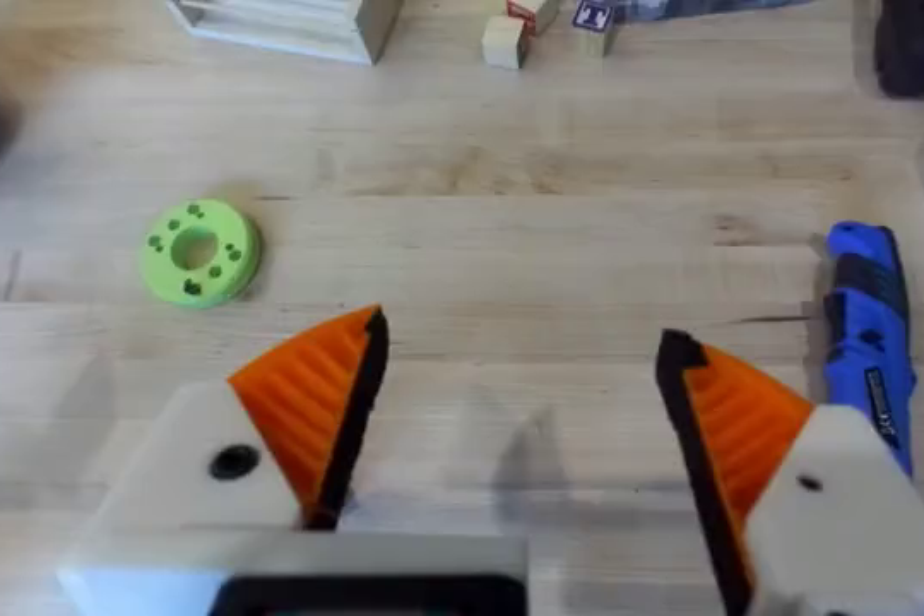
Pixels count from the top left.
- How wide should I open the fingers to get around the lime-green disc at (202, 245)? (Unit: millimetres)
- about 91 millimetres
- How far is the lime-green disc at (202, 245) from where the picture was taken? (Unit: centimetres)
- about 50.1 centimetres
